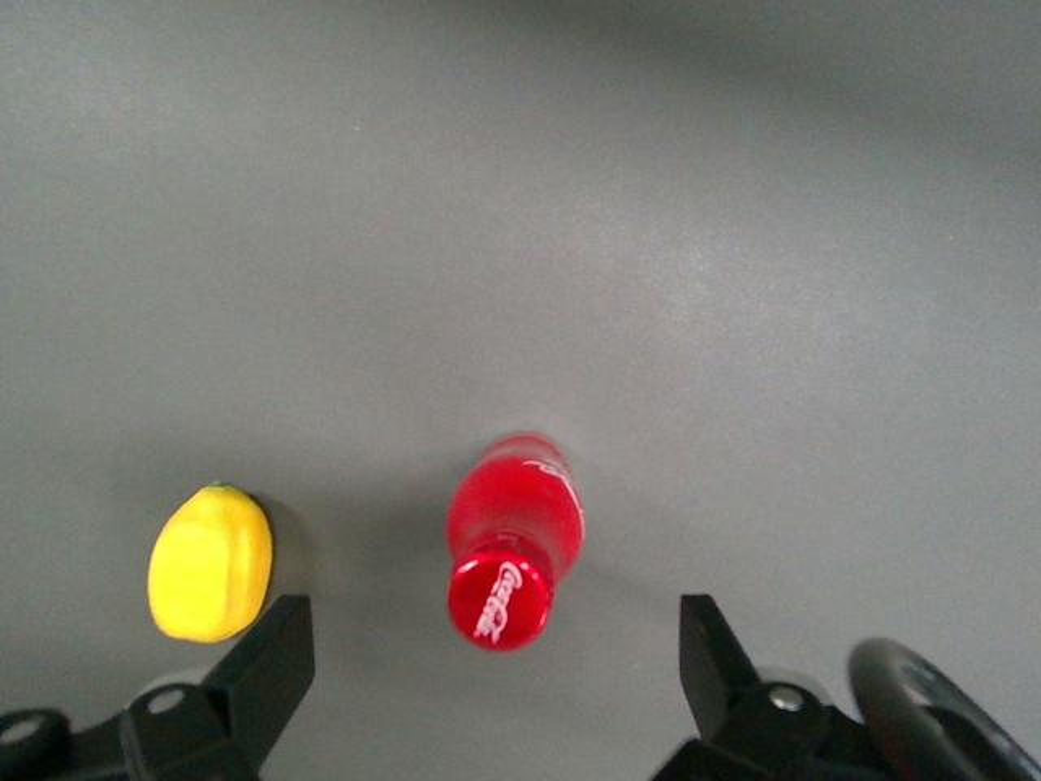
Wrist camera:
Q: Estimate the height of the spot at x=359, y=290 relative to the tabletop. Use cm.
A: 0.0 cm
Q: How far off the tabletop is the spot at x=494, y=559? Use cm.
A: 18.1 cm
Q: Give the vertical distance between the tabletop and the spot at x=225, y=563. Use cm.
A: 3.7 cm
